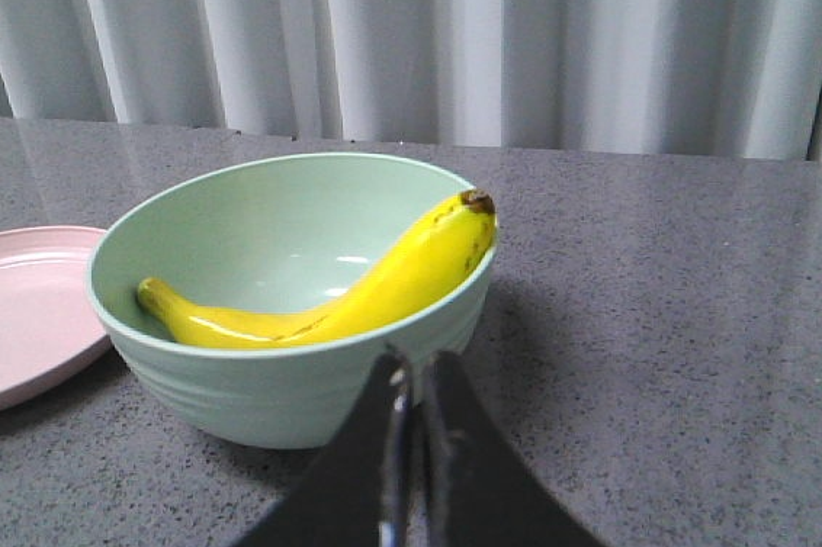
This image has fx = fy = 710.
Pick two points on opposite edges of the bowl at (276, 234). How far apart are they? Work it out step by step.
Actual size ≈ 19.0 cm
Opposite edges: (142, 385), (453, 173)
Size in pixels = √((453 - 142)² + (385 - 173)²) = 376 px
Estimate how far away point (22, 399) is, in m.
0.368
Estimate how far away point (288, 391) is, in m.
0.276
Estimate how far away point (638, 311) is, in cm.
43.3
